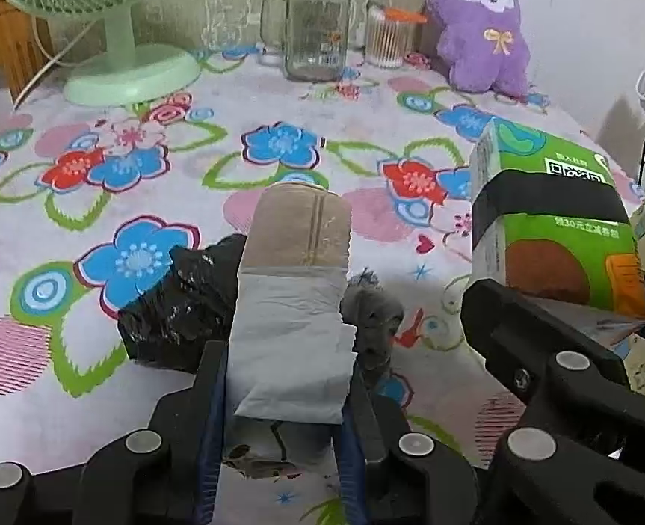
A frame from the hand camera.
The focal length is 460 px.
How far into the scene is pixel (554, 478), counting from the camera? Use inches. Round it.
2 inches

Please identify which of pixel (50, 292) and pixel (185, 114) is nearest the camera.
pixel (50, 292)

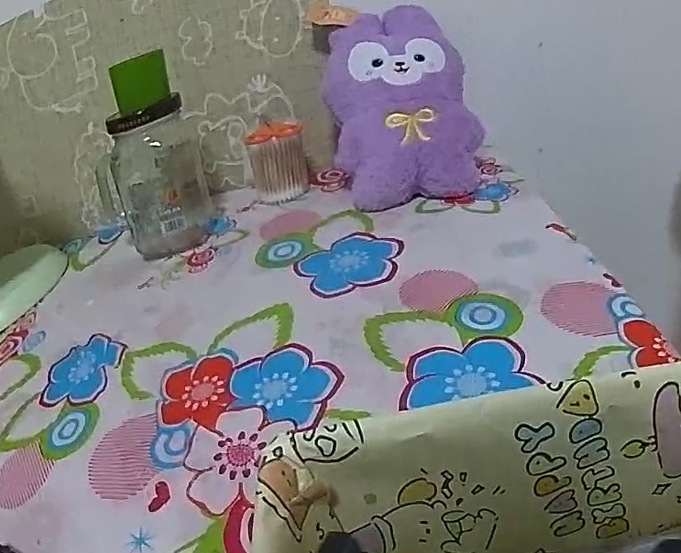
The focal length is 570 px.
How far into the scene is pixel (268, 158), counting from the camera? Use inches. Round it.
22 inches

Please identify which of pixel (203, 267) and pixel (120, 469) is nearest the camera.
pixel (120, 469)

